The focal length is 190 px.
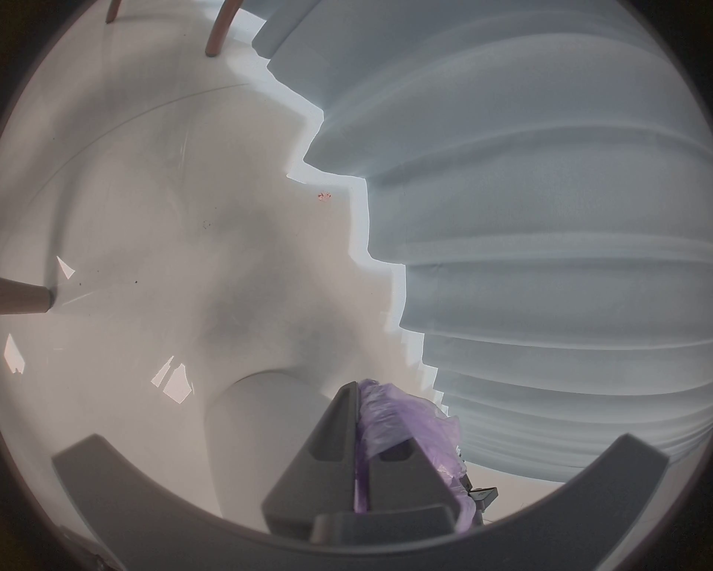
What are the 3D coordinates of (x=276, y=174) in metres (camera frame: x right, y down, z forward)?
(-0.123, -0.171, 0.257)

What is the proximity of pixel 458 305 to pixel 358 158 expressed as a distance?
0.33 metres

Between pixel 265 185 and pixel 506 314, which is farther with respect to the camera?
pixel 506 314

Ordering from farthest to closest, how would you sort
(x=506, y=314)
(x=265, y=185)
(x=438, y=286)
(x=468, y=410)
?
(x=468, y=410)
(x=438, y=286)
(x=506, y=314)
(x=265, y=185)

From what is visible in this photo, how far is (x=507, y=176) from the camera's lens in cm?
19.2

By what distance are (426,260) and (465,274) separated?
0.297 feet

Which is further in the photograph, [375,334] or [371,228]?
[375,334]

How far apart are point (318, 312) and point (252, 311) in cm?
11.2

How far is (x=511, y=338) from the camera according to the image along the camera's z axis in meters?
0.28

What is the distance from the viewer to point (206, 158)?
182 mm

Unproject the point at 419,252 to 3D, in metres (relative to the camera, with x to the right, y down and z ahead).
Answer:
(0.105, -0.055, 0.307)

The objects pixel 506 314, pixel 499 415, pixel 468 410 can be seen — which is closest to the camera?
pixel 506 314

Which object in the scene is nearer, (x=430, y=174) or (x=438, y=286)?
(x=430, y=174)

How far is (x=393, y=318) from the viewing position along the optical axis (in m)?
0.47

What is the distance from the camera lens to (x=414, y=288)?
439mm

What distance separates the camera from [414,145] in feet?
0.76

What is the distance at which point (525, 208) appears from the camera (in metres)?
0.18

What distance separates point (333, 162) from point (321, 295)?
0.722ft

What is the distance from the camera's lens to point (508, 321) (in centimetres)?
29.1

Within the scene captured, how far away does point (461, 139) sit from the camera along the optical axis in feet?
0.68

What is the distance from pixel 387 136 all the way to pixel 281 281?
250mm

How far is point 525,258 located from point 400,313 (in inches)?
11.75

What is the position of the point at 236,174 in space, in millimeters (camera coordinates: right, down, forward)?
(-165, -154, 215)
